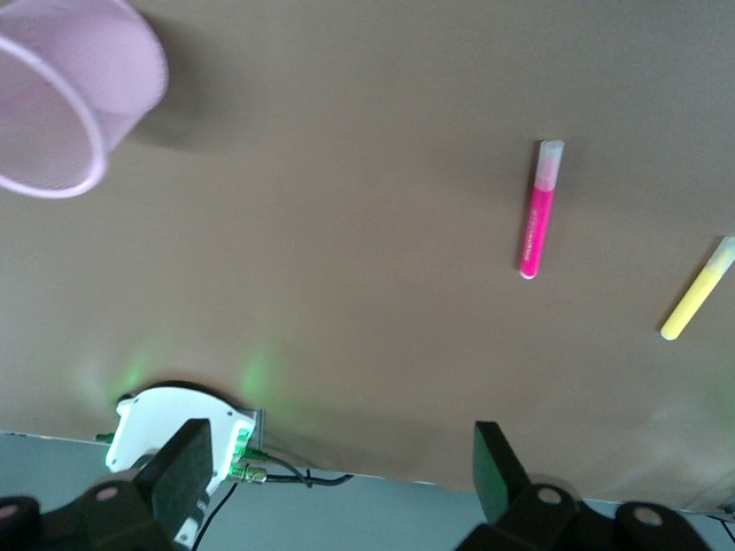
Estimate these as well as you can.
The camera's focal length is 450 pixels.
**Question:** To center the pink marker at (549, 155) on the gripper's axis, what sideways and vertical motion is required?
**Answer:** Aligning the claw with the pink marker at (549, 155) in gripper coordinates takes 0.136 m to the right and 0.137 m up.

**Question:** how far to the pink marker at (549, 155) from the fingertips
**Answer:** Distance from the claw tips to the pink marker at (549, 155) is estimated at 0.252 m.

